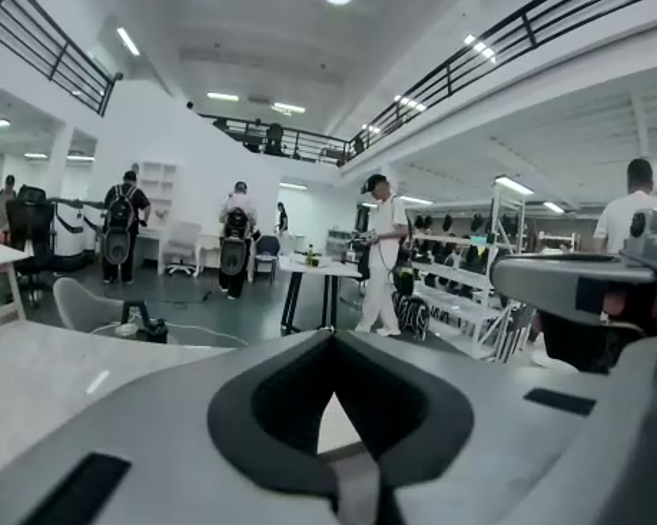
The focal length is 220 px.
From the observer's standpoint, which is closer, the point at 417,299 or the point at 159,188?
the point at 417,299

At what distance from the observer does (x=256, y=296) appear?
3.17 meters

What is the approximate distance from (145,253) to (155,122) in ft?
8.14

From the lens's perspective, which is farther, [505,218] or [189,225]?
[189,225]

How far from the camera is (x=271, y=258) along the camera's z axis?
3.86 metres

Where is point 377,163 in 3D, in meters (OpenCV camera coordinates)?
(0.947, -1.889, 3.818)

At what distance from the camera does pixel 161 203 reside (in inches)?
127.19

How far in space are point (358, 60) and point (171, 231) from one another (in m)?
6.42

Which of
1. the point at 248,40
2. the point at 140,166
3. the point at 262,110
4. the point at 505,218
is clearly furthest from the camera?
the point at 262,110

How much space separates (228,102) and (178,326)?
8.51 metres

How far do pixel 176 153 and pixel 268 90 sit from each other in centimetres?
498.9

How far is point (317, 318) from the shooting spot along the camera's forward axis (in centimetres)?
277.6

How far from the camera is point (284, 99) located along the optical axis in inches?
254.64

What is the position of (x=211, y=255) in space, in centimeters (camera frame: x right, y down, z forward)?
(-220.4, -8.5, 381.1)

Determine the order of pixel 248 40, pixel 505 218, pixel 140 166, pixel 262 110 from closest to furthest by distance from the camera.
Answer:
pixel 505 218 < pixel 140 166 < pixel 248 40 < pixel 262 110

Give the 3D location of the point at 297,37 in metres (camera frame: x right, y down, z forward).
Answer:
(-0.855, -5.695, 3.736)

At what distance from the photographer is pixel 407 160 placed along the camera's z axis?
3.21 m

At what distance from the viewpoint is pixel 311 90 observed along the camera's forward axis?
5.97m

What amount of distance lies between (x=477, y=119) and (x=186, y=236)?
15.134ft

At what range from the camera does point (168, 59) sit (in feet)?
11.91

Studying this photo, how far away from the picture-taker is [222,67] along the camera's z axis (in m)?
4.69

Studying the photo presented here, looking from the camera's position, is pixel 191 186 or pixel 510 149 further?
pixel 191 186

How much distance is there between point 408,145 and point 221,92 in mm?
7345
